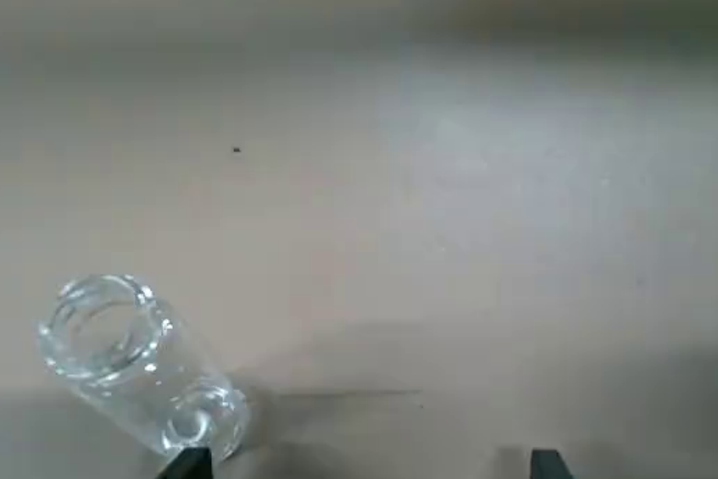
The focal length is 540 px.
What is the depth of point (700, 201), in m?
0.217
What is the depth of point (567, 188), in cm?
22.1
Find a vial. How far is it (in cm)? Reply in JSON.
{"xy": [117, 343], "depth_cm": 13.5}
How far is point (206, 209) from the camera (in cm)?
21.6
